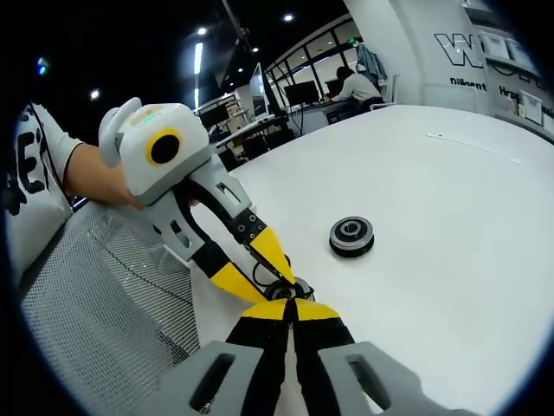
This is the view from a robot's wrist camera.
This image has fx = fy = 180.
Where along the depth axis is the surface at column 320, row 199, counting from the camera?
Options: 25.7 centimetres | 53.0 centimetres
25.7 centimetres
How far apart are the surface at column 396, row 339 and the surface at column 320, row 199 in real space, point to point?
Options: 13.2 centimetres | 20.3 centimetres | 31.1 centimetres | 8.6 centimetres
20.3 centimetres
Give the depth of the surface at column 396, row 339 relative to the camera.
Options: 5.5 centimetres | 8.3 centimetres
8.3 centimetres
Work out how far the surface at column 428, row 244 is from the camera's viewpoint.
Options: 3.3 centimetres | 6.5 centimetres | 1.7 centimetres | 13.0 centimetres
13.0 centimetres
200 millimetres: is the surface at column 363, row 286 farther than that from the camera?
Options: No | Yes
No
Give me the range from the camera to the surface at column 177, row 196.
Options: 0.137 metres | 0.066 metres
0.137 metres
